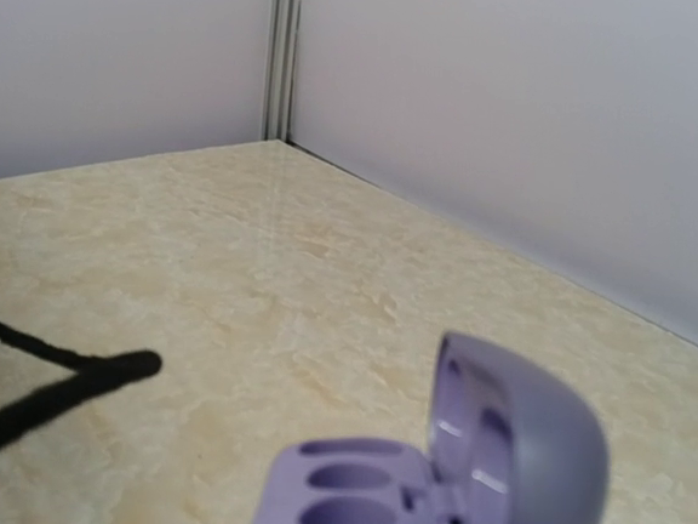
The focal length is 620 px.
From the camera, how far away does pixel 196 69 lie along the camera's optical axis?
0.864 meters

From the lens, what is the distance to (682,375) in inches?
19.02

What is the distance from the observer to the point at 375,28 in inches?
31.62

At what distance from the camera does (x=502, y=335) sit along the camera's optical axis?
50.7cm

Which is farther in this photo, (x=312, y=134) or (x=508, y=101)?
(x=312, y=134)

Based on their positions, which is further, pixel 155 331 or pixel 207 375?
pixel 155 331

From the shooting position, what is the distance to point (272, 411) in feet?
1.277

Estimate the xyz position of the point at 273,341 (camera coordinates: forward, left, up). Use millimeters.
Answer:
(460, 57, -60)

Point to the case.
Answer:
(438,478)

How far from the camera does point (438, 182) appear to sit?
30.64 inches

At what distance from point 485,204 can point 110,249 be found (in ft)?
1.401

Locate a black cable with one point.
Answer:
[49, 392]

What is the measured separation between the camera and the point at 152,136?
33.79 inches

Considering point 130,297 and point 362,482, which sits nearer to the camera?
point 362,482

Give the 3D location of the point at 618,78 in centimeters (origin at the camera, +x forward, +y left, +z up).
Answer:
(57.2, -26.7, 18.1)

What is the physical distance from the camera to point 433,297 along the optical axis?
55.2cm

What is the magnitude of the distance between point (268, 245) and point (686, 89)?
0.427 metres

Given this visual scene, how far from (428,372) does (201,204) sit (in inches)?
13.83

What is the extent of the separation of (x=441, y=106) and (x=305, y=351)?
16.42 inches
